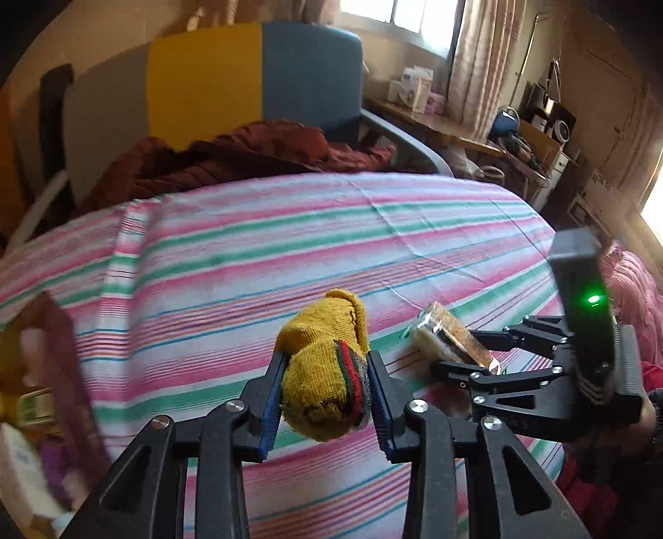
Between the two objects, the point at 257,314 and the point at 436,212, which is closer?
the point at 257,314

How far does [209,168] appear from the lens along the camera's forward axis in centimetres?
39.2

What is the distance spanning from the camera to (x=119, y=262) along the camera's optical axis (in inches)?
8.99

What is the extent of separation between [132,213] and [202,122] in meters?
0.553

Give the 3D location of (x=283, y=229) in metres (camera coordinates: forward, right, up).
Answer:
(0.292, -0.049, 0.071)

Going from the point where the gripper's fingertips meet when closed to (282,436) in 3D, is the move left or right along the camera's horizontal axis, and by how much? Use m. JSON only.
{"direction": "left", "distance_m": 0.029}

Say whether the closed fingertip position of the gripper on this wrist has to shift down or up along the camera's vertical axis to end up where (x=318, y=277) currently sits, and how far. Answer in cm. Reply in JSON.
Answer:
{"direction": "up", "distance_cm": 4.7}

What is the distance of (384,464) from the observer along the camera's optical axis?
0.148 m

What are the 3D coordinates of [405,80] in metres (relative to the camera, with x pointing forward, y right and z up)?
(0.867, 0.378, 0.996)

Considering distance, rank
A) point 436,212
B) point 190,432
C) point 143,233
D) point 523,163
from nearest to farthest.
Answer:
point 190,432 < point 143,233 < point 436,212 < point 523,163

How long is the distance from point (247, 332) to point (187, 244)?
0.137 m

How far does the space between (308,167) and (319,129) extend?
0.401 feet

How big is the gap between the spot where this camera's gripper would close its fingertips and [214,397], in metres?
0.099

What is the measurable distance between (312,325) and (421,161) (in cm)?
68.7

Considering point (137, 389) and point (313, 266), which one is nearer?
point (137, 389)

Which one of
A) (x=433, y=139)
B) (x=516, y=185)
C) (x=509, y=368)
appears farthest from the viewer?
(x=516, y=185)

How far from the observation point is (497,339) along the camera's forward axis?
189mm

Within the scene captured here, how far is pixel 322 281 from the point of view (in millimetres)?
250

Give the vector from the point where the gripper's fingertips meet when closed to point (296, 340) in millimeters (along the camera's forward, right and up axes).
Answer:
(-27, -12, 14)

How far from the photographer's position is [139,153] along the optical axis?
14.02 inches

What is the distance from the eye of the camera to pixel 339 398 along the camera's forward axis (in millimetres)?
83

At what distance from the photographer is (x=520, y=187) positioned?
1393mm

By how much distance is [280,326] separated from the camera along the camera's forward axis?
0.213 meters

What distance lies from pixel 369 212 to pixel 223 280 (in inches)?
8.41

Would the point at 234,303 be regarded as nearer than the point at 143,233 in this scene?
Yes

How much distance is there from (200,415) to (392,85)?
144.4 cm

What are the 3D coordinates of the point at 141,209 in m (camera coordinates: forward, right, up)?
(0.294, -0.274, 0.120)
